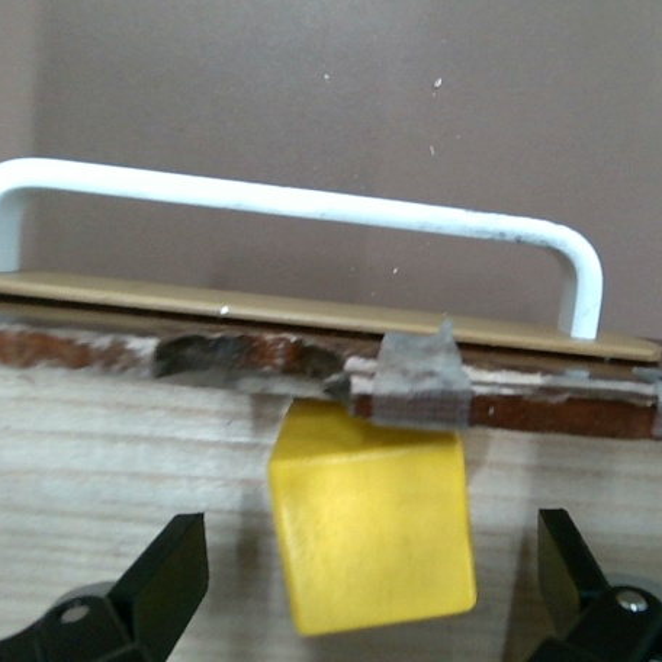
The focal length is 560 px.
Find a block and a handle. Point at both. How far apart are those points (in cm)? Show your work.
Block: at (370, 514), depth ≈ 13.7 cm
Handle: at (283, 202), depth ≈ 14.2 cm
Difference in the image plane ≈ 8.0 cm
Depth difference = 14.2 − 13.7 = 0.5 cm
Total distance = √(difference in the image plane² + depth difference²) = √(8.0² + 0.5²) = 8.0 cm
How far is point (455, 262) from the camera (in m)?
0.297
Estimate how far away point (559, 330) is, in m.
0.161
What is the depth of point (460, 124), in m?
0.283
